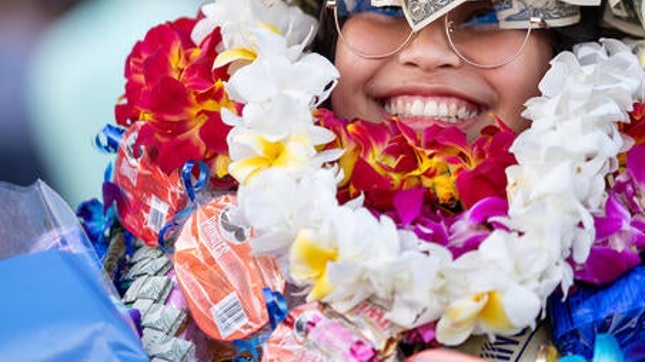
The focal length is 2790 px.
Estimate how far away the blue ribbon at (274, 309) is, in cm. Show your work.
Edge pixels: (265, 287), (274, 328)
Real size: about 2.5 cm
Size in the image = sqrt((274 - 265)^2 + (328 - 287)^2) = 42 px
Depth = focal length * real size / size in the image = 2790 * 2.5 / 42 = 166.1 cm
